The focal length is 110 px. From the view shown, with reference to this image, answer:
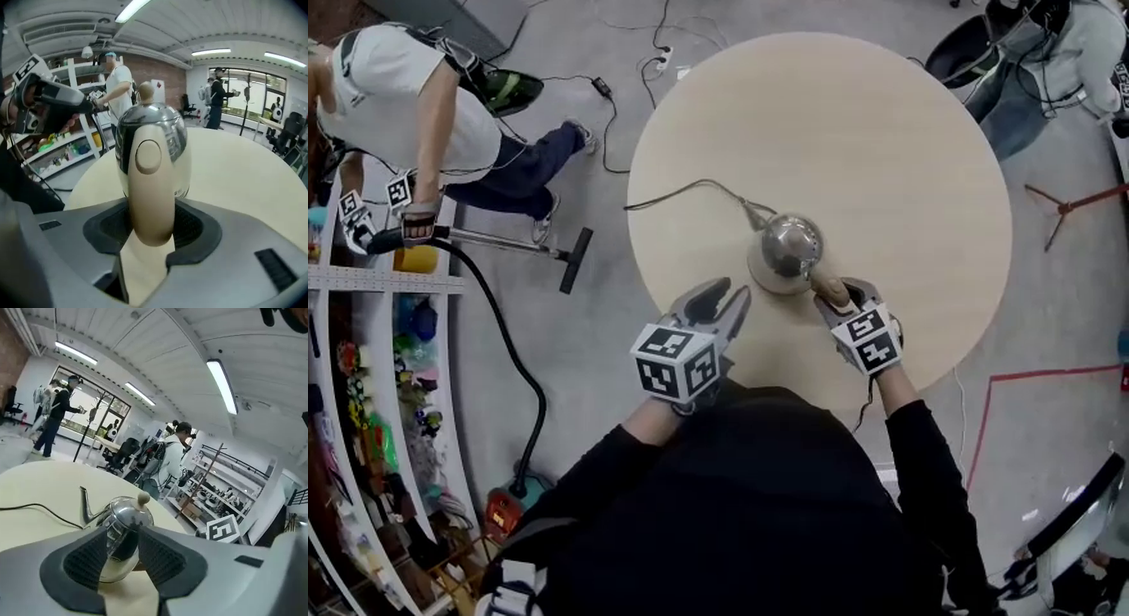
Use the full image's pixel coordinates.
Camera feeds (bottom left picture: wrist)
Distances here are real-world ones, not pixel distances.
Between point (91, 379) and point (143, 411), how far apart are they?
2.717 m

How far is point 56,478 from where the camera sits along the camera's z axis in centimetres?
40.6

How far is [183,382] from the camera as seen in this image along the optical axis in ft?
8.574

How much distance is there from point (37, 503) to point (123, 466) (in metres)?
2.629

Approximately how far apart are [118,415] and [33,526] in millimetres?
5461

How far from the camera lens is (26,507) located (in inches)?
7.54

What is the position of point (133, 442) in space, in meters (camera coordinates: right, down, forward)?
(-0.477, -0.480, 2.685)

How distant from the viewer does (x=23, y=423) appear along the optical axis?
2.435 metres

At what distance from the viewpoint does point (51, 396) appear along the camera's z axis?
4.936 feet

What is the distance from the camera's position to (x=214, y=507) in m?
2.861

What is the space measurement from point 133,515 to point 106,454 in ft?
8.761

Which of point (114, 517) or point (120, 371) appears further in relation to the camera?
point (120, 371)

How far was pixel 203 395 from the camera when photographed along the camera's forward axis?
2.728 metres

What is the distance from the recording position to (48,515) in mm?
230

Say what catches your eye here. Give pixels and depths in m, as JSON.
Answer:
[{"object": "kettle", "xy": [125, 528], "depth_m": 0.163}]

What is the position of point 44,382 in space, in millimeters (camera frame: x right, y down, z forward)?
(-3685, -3106, 2517)

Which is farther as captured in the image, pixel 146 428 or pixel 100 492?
pixel 146 428

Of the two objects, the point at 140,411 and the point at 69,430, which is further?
the point at 140,411
